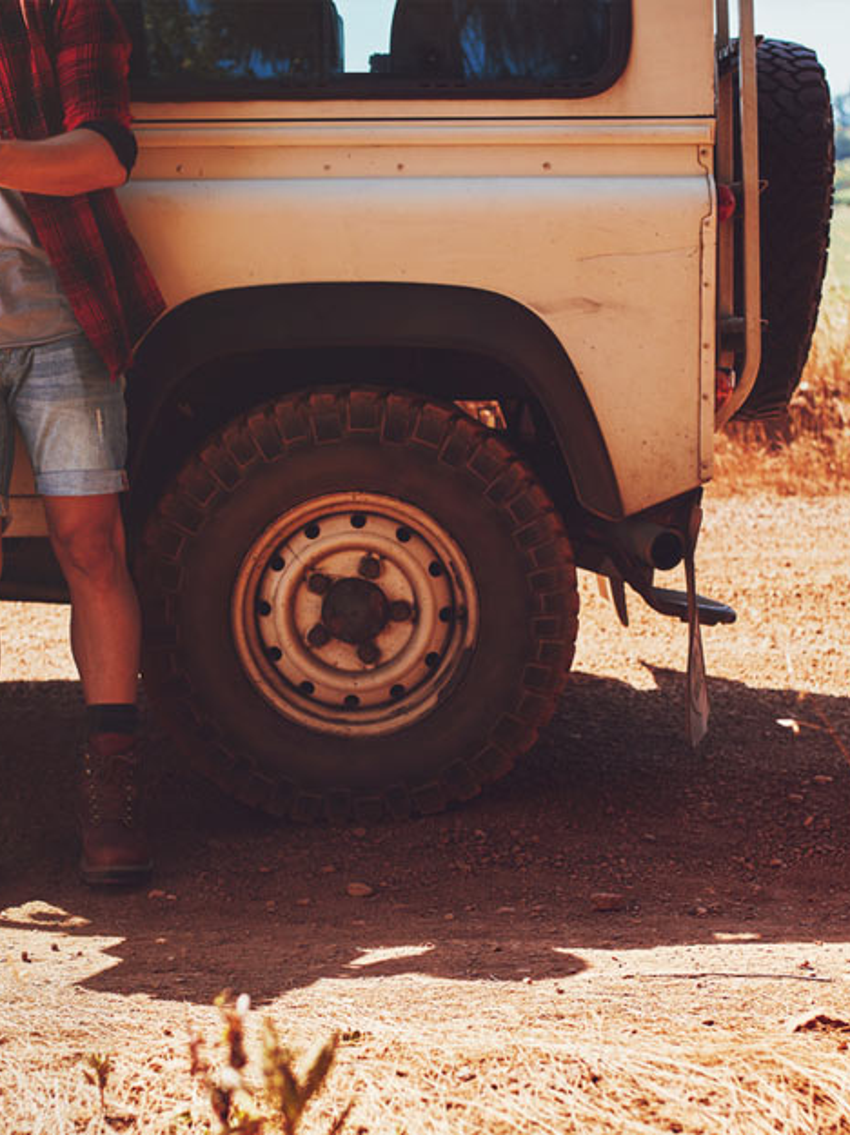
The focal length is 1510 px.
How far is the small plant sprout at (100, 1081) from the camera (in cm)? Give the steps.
Edges: (83, 1053), (105, 1121)
Physical span ≈ 10.2 cm
Span in the image = sqrt((105 - 83)^2 + (1121 - 1053)^2) = 71 px
Distance from the camera = focal length * physical span / span in the image = 1510 * 10.2 / 71 = 216.9 cm
